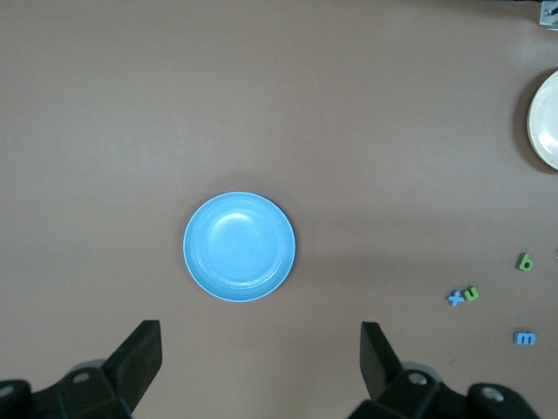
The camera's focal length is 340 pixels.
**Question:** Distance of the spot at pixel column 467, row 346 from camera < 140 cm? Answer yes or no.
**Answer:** yes

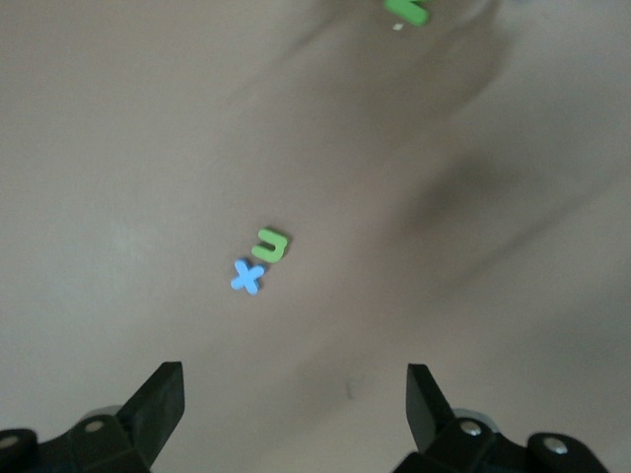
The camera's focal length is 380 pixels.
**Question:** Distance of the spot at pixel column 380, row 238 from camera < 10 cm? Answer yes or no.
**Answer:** no

